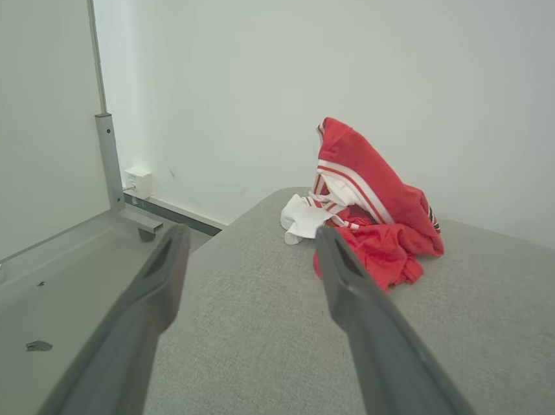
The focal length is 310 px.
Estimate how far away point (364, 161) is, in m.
0.35
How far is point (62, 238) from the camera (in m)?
0.98
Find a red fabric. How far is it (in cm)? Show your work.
Location: (385, 244)
Edges: (322, 132), (422, 270)
Size in pixels = sqrt((422 - 322)**2 + (270 - 132)**2) = 170 px
True size ~ 18.7 cm
Distance from the camera = focal length * true size / size in pixels = 310 * 18.7 / 170 = 34.1 cm
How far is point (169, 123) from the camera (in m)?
0.95
